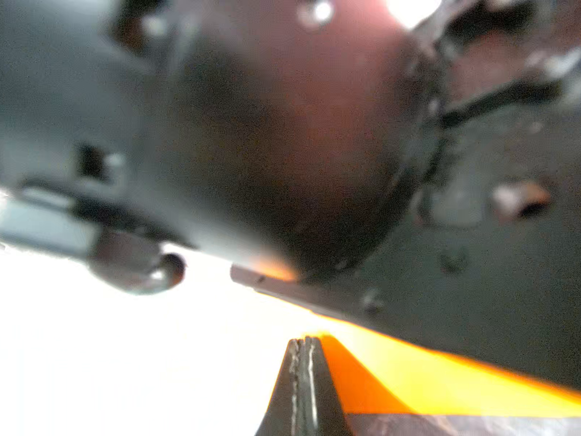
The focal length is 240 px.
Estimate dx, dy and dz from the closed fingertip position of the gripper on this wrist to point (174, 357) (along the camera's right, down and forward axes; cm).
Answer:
(-5.5, 0.7, 1.2)

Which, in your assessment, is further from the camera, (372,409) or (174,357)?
(174,357)

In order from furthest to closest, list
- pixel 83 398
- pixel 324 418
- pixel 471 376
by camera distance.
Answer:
1. pixel 83 398
2. pixel 471 376
3. pixel 324 418

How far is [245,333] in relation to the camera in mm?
110

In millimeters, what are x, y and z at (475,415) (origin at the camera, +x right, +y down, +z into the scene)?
(62, 62, 80)

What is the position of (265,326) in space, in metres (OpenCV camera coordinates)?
(-0.011, 0.044, 0.110)

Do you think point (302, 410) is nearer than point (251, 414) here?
Yes

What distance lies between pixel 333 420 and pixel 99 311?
12.0 centimetres

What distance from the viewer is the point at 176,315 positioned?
11.7cm

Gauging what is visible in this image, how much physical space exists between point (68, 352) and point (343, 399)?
121 mm

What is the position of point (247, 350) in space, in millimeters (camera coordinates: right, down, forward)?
(-18, 52, 106)

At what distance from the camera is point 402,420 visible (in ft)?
0.28

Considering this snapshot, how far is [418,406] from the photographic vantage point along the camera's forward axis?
0.279ft

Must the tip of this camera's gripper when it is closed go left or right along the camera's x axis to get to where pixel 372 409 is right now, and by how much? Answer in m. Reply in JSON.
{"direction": "right", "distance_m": 0.024}

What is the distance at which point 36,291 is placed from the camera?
0.13 metres

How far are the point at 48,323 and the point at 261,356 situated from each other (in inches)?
4.12

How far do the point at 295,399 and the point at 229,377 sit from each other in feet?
0.14

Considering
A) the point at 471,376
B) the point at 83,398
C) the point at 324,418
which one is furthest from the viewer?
the point at 83,398

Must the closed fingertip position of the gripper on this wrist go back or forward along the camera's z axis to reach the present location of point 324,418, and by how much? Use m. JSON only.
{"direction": "back", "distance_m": 0.034}

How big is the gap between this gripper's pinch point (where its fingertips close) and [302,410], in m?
0.03

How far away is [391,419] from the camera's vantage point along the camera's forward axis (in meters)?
0.09

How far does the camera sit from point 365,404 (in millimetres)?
88

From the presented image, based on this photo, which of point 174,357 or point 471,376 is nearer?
point 471,376

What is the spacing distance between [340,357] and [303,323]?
0.063 feet

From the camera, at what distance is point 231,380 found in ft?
0.33

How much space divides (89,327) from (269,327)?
0.09 m

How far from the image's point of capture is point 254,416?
94 mm
